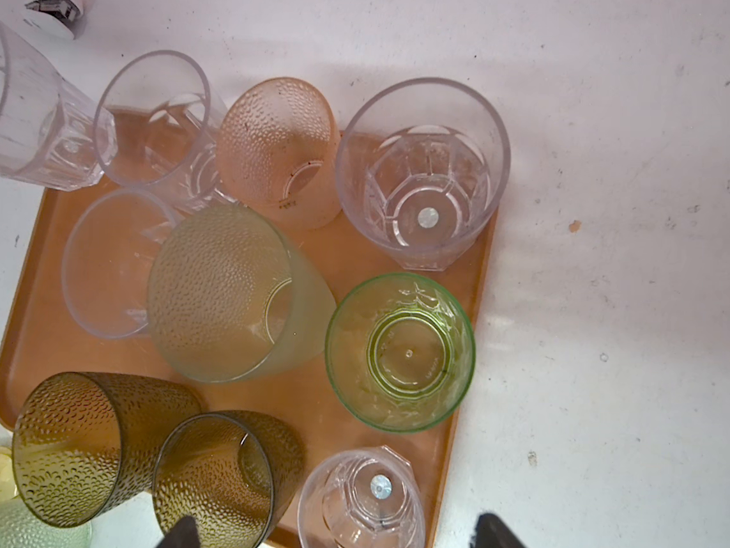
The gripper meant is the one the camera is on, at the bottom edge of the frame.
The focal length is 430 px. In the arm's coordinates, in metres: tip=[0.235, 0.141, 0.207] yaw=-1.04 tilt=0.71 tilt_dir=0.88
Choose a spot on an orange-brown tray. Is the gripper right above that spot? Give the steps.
Orange-brown tray: pixel (45, 344)
Spot straight below the gripper: (409, 434)
Error right in the picture ~ -0.309 m
Error up in the picture ~ 0.063 m
Picture right, in the arm's axes = (cos(yaw), sin(yaw)) = (cos(-1.04), sin(-1.04)) = (0.506, -0.862)
Picture up, in the arm's axes = (-sin(yaw), cos(yaw)) = (0.862, 0.506)
Move = error right * picture right + error up * picture up = -0.309 * (0.506, -0.862) + 0.063 * (0.862, 0.506) = (-0.102, 0.298) m
Target = tip + move = (0.235, 0.141) + (-0.102, 0.298) = (0.133, 0.439) m
Length of the move = sqrt((-0.102)**2 + 0.298**2) = 0.315 m
Lined up (within 0.02 m)? 0.315 >= 0.02, so no
